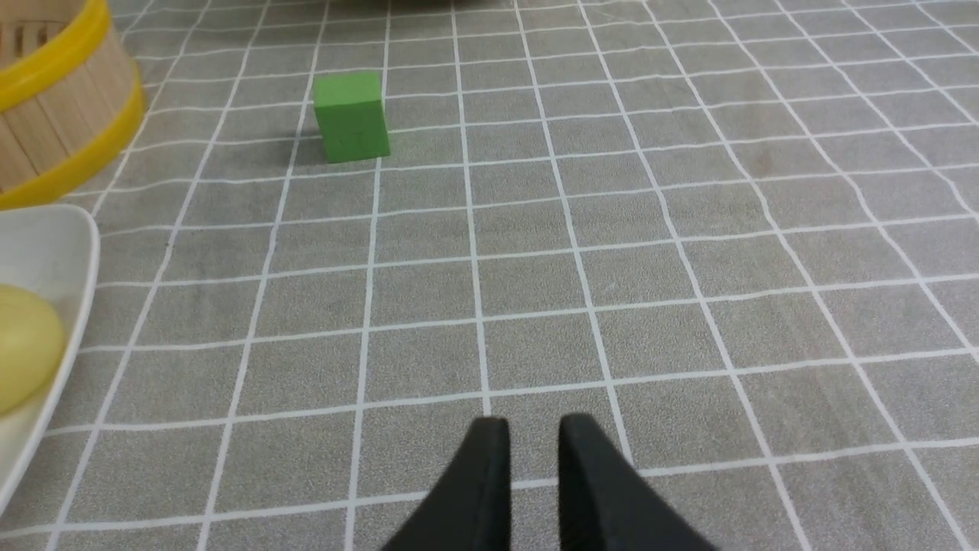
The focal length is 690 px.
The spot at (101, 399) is 0.000 m above the work surface.
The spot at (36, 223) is 0.023 m above the work surface.
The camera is 0.213 m above the work surface.
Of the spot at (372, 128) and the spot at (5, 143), the spot at (372, 128) is lower.
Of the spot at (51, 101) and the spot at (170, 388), the spot at (170, 388) is lower.
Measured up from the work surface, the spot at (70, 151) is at 0.020 m.
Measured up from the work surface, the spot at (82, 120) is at 0.030 m.
